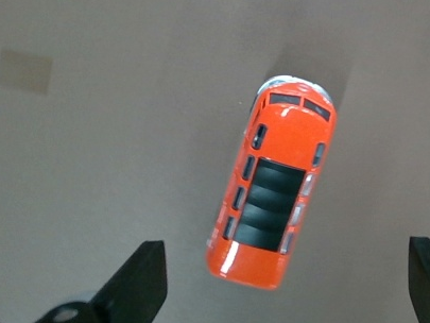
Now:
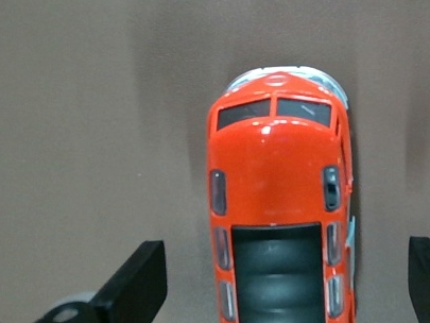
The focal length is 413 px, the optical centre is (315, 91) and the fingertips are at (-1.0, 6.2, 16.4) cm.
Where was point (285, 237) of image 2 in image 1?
[285, 172]
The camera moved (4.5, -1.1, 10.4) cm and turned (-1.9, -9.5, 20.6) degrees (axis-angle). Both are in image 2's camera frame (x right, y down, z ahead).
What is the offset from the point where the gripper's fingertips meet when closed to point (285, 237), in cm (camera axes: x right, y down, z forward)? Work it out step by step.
Match in image 1: (285, 172)
Lens distortion: small
Without the rotation = (285, 172) rotated by (1.9, 9.5, -20.6) degrees = (380, 152)
Parallax in x = 380 - 285 = 95 px
Pixels from centre = 380 - 315 = 65 px
Depth = (focal length * move right - pixels from centre * move ahead) / parallax = (413 * 4.5 - 65 * 10.4) / 95 = (1858.5 - 676) / 95 = 1182.5 / 95 = 12.4 cm
Right of the camera = (x - centre x) * depth / focal length = (285 - 315) * 12.4 / 413 = -0.9 cm
Down from the camera = (y - centre y) * depth / focal length = (237 - 91) * 12.4 / 413 = 4.4 cm
From the fingertips = (right, down, depth) - fingertips = (-0.9, 4.4, 12.4) - (-1.0, 6.2, 16.4) = (0.1, -1.8, -4.0) cm
Between the fingers? no
